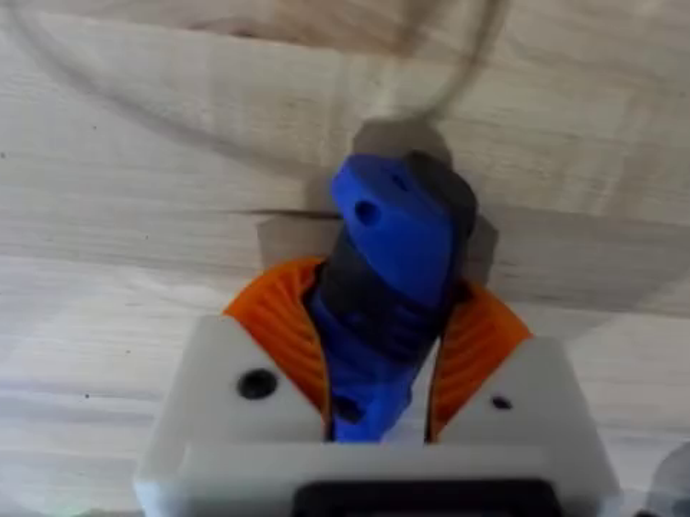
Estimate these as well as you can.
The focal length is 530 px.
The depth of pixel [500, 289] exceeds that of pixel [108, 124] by 3.9 centimeters.
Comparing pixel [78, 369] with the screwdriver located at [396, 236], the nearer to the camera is the screwdriver located at [396, 236].
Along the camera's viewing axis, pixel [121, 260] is 20.3 centimeters out.
